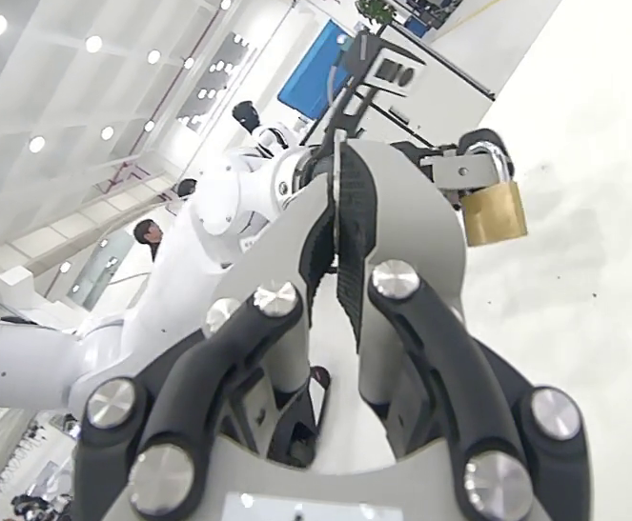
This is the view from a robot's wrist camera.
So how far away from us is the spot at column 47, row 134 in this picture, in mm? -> 4659 mm.
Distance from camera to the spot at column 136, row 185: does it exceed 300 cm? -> Yes.
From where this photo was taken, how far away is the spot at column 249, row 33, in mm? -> 5881 mm.
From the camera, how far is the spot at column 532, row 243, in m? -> 0.350 m.
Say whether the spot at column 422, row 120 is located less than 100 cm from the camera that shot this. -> No.
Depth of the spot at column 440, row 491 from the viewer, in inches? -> 2.8 in.
